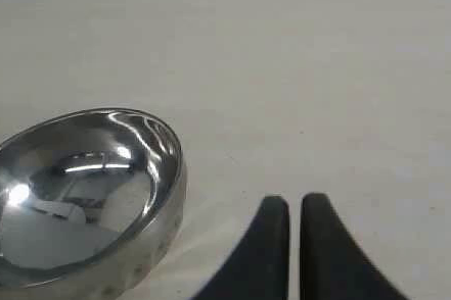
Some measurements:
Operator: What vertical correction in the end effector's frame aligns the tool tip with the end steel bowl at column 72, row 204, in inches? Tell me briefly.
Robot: The gripper should go 4.7 inches down.
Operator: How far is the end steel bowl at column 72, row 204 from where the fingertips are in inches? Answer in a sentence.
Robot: The fingertips are 11.0 inches from the end steel bowl at column 72, row 204.
